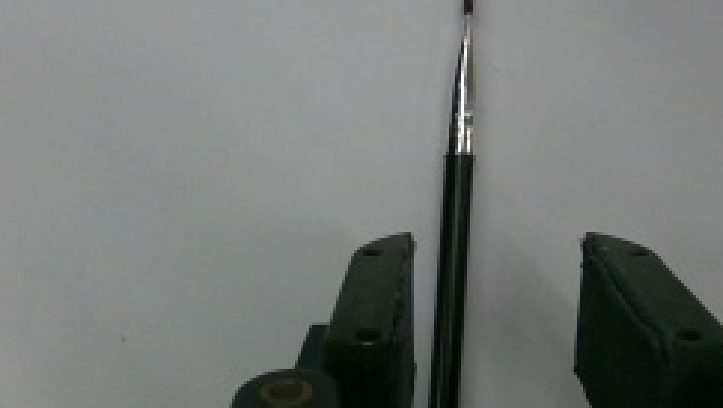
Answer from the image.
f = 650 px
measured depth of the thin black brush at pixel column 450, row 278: 12.8 cm.
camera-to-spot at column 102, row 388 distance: 13.4 cm.
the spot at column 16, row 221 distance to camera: 14.3 cm.
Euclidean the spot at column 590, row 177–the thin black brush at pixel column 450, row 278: 3.6 cm.
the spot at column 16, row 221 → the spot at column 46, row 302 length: 1.8 cm.
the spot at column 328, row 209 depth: 13.5 cm.
